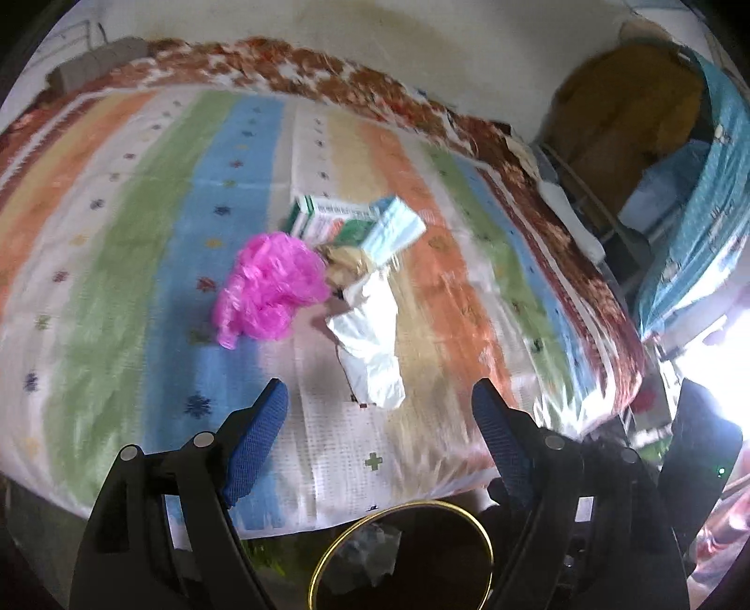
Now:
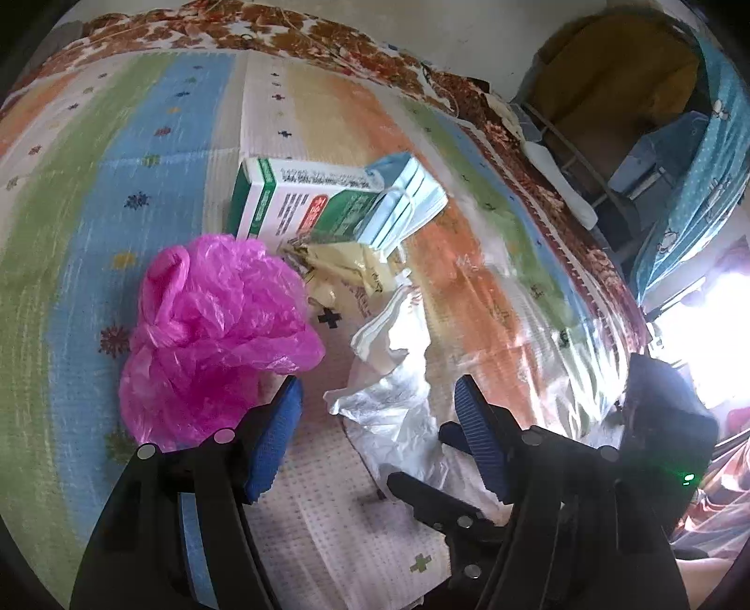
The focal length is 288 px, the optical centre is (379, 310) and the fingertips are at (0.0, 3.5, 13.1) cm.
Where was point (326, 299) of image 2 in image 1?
[338, 280]
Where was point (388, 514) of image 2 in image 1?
[356, 413]
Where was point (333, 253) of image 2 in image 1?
[343, 253]
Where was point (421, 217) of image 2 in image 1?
[405, 238]
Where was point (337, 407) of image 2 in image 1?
[332, 326]
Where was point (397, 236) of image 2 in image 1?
[386, 250]
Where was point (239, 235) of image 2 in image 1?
[291, 236]
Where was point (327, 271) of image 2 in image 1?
[339, 263]
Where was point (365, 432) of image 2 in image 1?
[348, 353]
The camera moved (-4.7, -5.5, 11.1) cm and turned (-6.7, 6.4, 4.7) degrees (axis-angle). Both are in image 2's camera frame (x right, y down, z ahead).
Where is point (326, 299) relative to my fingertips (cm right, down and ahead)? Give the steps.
Match in image 1: (338, 280)
Lens distortion: small
Without the rotation = (338, 280) rotated by (6.7, -6.4, -4.7) degrees = (300, 249)
Disparity in y = 249 − 299 = -50 px
Pixels from centre = 249 − 310 = -61 px
Depth = (focal length × move down − pixels from centre × move ahead) / disparity = (288 × (-5.5) − (-61) × 11.1) / (-50) = (-1584 − (-677.1)) / (-50) = -906.9 / (-50) = 18.1 cm
Right of the camera = (x − centre x) × depth / focal length = (326 − 379) × 18.1 / 288 = -3.3 cm
Down from the camera = (y − centre y) × depth / focal length = (299 − 310) × 18.1 / 288 = -0.7 cm
Offset = (right, down, depth) − fingertips = (-3.3, -0.7, 18.1) − (0.0, 3.5, 13.1) = (-3.3, -4.2, 5.0) cm
Between the fingers? no
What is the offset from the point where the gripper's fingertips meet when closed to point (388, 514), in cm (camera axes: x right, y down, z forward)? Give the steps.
Match in image 1: (356, 413)
Lens distortion: too large to triangulate
Depth ≈ 13.8 cm
Right of the camera ≈ 0.6 cm
Down from the camera ≈ 11.9 cm
Offset = (right, down, depth) − fingertips = (0.6, 11.9, 13.8) − (0.0, 3.5, 13.1) = (0.6, 8.4, 0.7) cm
Between the fingers? no
